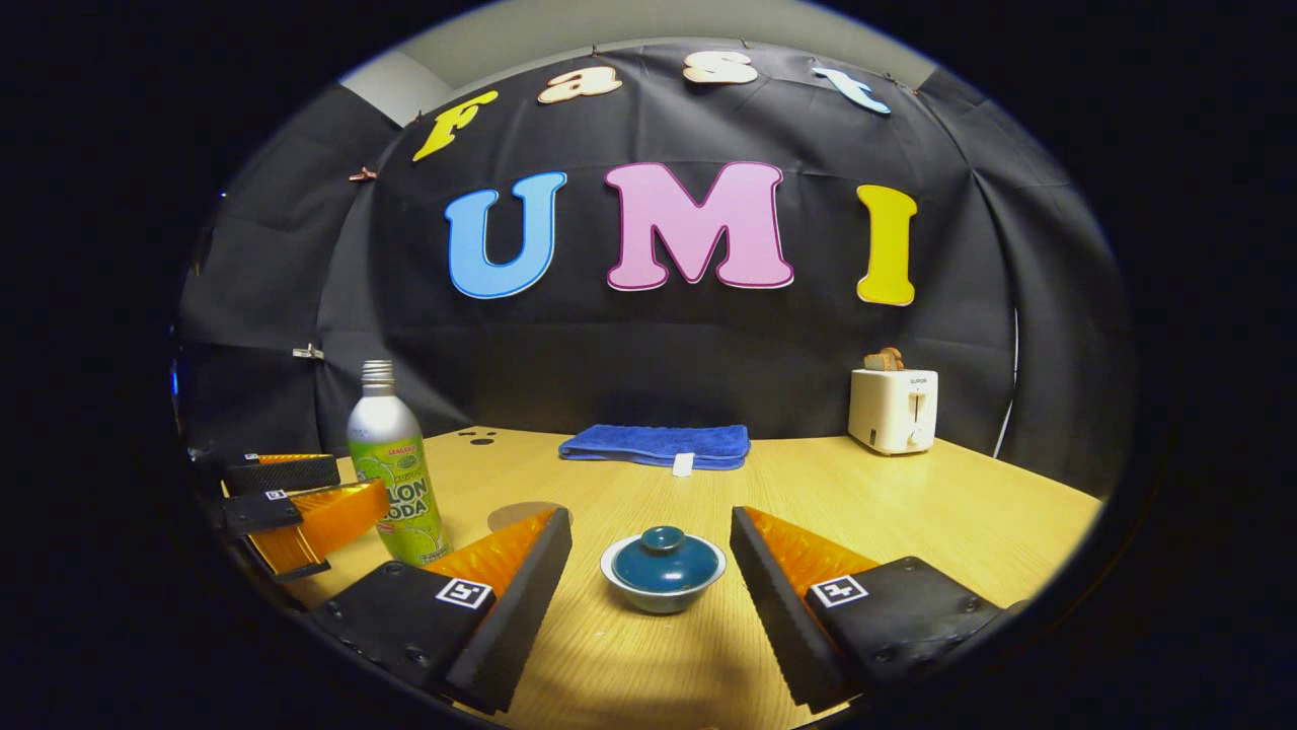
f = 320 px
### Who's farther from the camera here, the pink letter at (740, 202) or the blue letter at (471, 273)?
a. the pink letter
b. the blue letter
b.

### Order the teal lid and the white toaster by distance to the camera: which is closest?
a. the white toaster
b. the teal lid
b.

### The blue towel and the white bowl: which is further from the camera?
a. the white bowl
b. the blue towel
b.

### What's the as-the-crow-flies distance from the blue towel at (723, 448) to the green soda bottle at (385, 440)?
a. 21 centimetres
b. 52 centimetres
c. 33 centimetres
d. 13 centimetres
b.

